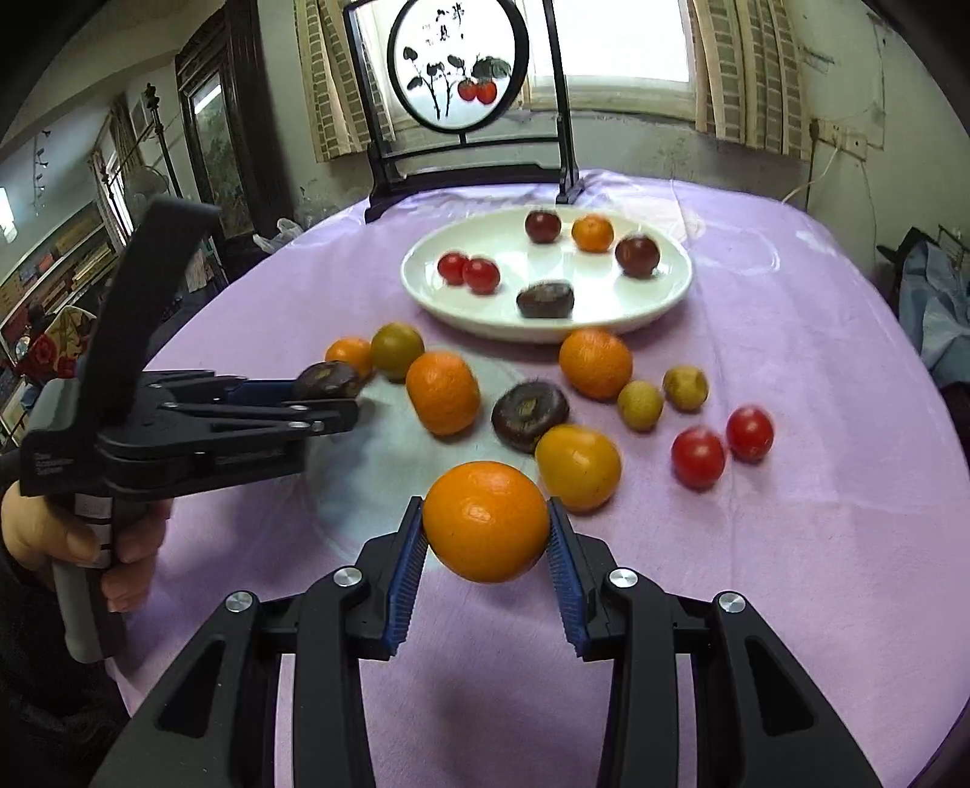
- To bring the camera into contact with one of the orange @ x=486, y=515 or the dark chestnut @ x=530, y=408, which needs less travel?
- the orange
- Suppose one were moved onto the camera's line of sight to the other, both keeping their distances. Which of the orange @ x=486, y=515 or the dark chestnut would do the blocking?
- the orange
